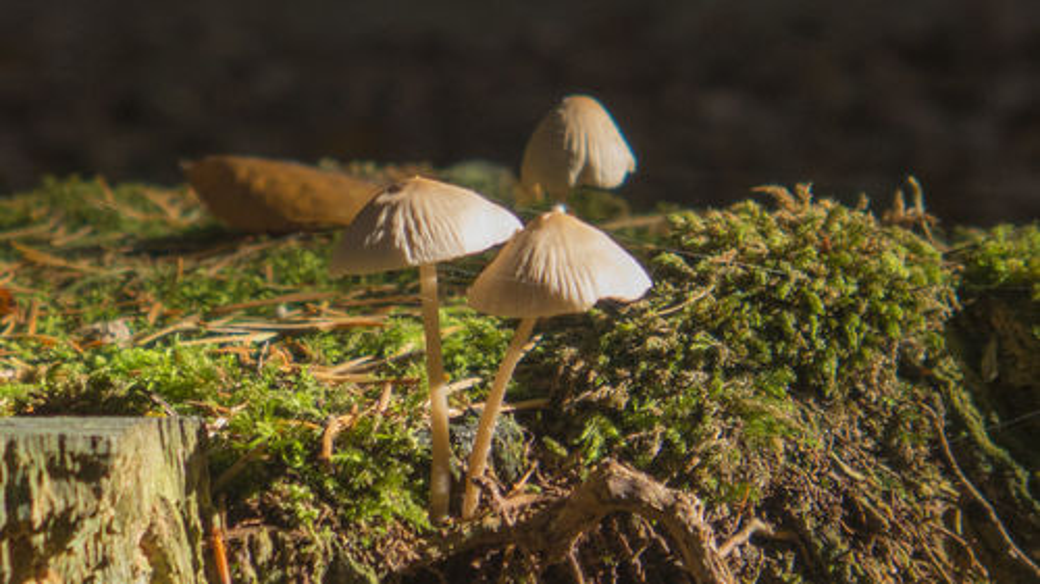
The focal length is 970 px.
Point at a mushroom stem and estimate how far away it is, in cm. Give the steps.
Position in the image: (435, 395)
Endpoints: (429, 264), (442, 520)
Apparent size = sqrt((442 - 429)^2 + (520 - 264)^2) = 256 px
Real size ≈ 4.9 cm
Distance = focal length * real size / apparent size = 970 * 4.9 / 256 = 18.6 cm
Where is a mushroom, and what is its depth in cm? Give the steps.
Position in the image: (423, 244)
Endpoints: (419, 177), (439, 518)
Apparent size = sqrt((439 - 419)^2 + (518 - 177)^2) = 342 px
Real size ≈ 6.0 cm
Distance = focal length * real size / apparent size = 970 * 6.0 / 342 = 17.0 cm
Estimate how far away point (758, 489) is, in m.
0.202
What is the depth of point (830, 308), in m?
0.228
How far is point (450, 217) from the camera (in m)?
0.170
